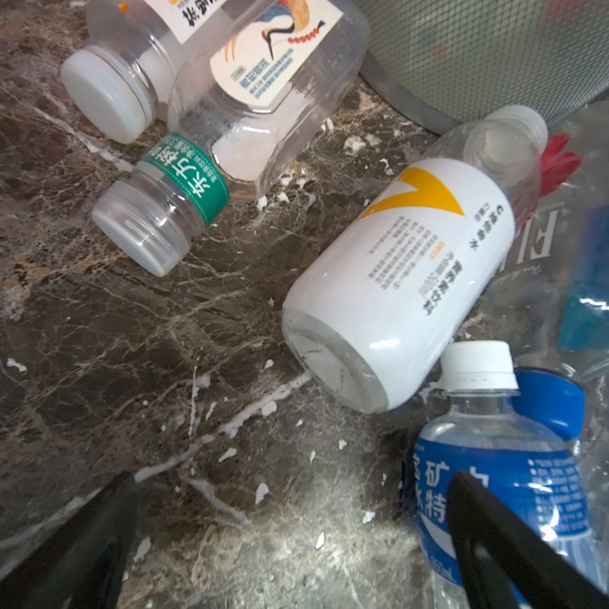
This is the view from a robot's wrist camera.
Operator: wrist view, fingers at the yellow wedge, up or down?
Robot: up
Operator: Which way should the end effector shift to line up with the yellow wedge, left or right?
Robot: right
Operator: How much approach distance remains between the fingertips and the yellow wedge? Answer in centimeters. Digits only.
Robot: 9
Operator: Distance between end-effector fingertips and the white-capped blue bottle? Answer in centimeters. Digits only.
Robot: 9
